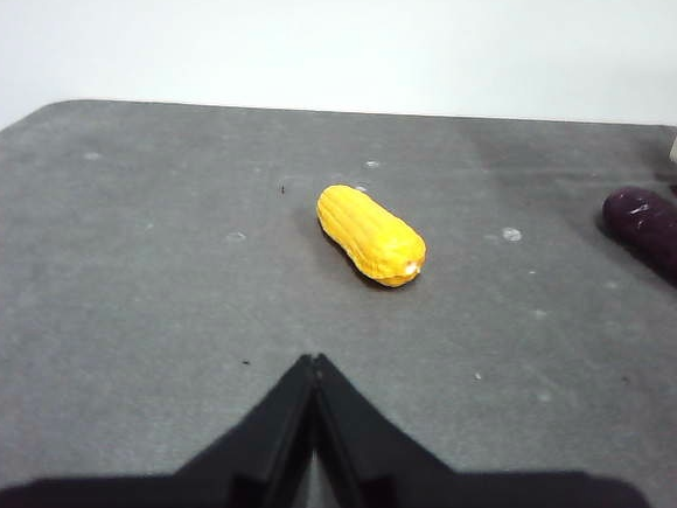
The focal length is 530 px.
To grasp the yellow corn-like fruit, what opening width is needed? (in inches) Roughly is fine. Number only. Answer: 2
